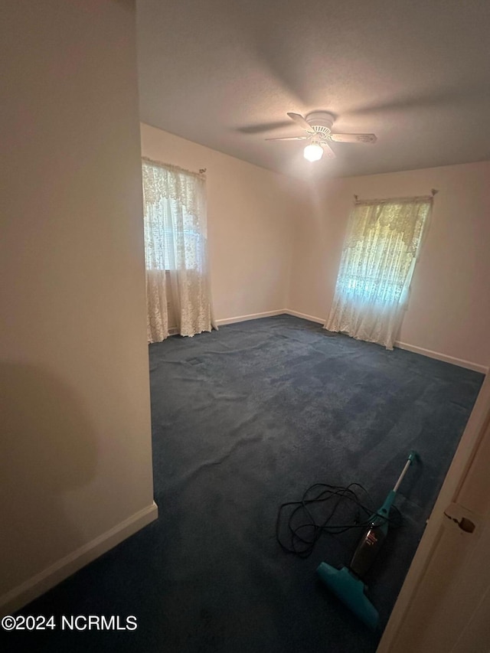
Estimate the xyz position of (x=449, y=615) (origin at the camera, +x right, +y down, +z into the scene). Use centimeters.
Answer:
(34, 49, 44)

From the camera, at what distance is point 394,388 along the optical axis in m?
2.65

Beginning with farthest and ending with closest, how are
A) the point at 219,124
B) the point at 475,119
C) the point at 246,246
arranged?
1. the point at 246,246
2. the point at 219,124
3. the point at 475,119

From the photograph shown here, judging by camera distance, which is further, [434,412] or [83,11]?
[434,412]

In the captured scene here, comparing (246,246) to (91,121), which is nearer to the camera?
(91,121)

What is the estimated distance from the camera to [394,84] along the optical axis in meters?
1.64

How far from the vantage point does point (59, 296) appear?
0.77 metres

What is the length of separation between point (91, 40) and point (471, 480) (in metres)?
1.29

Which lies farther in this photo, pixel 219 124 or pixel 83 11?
pixel 219 124

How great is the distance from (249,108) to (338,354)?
271cm

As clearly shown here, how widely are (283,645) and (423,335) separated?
359 cm

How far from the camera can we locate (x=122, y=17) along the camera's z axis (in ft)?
2.37

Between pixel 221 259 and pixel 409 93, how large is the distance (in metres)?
2.57

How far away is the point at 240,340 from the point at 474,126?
298 cm

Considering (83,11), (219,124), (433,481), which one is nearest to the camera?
(83,11)

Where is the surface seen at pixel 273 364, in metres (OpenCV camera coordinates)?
(0.32, 0.42, 2.96)

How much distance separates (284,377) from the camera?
267 centimetres

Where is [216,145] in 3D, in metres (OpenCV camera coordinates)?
(-0.34, -2.13, 3.09)

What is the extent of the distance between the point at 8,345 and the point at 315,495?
1.55m

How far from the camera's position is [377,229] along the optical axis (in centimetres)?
362

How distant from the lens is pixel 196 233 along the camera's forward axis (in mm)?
3281

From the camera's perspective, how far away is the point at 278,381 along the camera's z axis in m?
2.59

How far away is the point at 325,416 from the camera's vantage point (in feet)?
7.00
